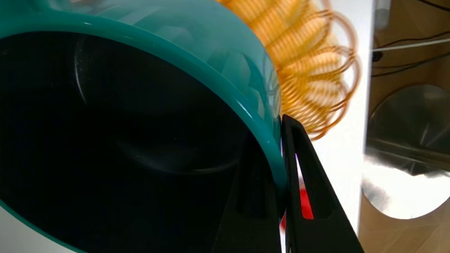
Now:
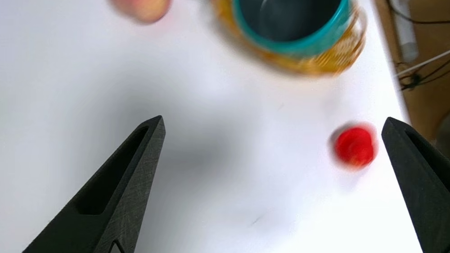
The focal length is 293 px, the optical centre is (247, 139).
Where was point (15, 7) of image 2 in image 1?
out of view
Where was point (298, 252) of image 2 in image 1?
out of view
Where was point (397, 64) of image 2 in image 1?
hidden
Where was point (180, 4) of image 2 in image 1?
out of view
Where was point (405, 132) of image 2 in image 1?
on the gripper
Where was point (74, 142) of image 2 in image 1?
out of view
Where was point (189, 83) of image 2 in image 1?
hidden
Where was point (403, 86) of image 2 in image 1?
hidden
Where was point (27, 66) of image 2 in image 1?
out of view
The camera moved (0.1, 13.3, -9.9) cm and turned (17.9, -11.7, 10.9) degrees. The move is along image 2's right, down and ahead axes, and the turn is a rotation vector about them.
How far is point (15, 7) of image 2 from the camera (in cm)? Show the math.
In image 1: out of view, so can't triangulate
Depth by eye: about 35.4 cm
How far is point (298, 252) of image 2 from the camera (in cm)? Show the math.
In image 1: out of view, so can't triangulate
Depth by eye: about 32.2 cm
